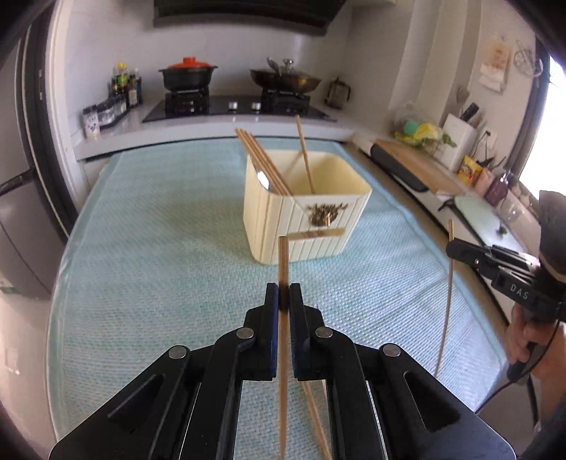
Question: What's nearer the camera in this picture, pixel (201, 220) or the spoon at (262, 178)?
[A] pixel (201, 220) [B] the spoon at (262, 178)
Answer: [B]

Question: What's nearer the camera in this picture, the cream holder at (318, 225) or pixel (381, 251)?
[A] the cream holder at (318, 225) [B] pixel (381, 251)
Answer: [A]

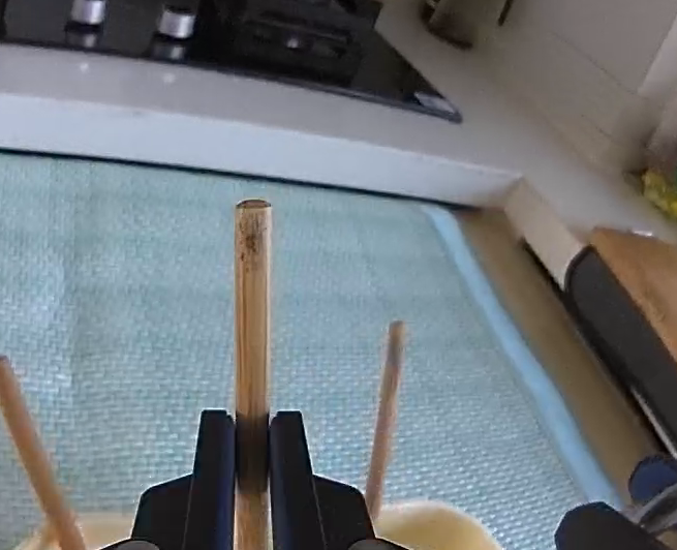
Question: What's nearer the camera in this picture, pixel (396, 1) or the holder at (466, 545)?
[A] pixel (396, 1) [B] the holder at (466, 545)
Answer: [B]

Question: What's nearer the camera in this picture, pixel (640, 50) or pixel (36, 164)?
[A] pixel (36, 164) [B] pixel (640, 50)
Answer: [A]

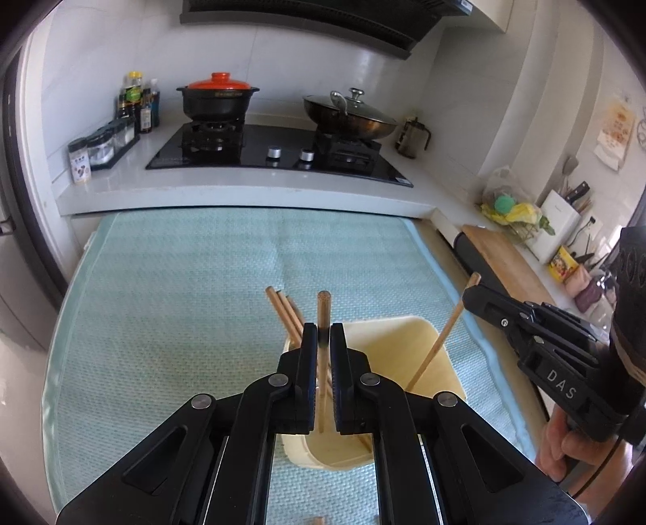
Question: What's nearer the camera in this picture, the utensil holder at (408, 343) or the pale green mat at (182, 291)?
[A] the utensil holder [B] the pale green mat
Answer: [A]

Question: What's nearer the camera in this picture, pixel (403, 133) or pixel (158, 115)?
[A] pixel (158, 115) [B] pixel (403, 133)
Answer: [A]

